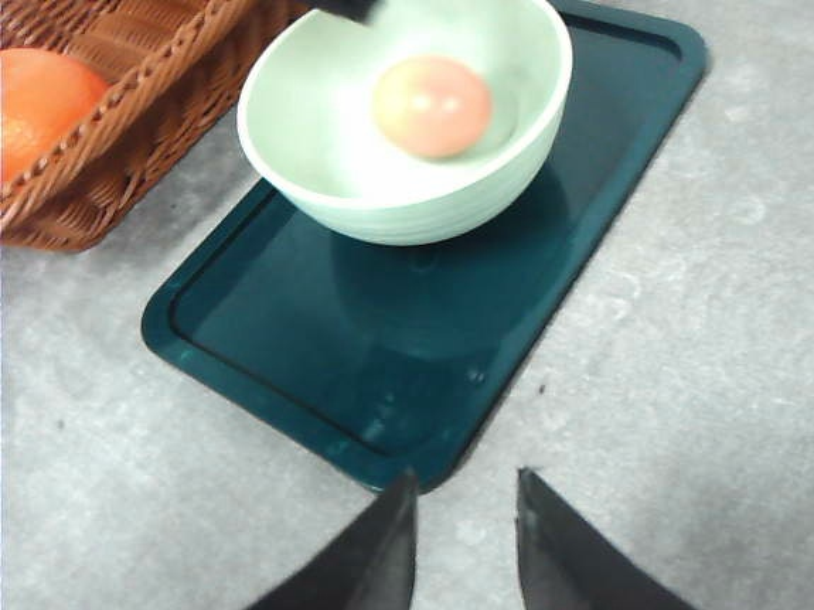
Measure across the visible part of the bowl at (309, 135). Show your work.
Real span ≈ 12.3 cm
Edge pixels: (238, 122), (559, 122)
Span in pixels = 559 − 238 = 321 px
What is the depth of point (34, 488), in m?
0.26
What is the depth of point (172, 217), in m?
0.32
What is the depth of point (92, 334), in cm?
29.4
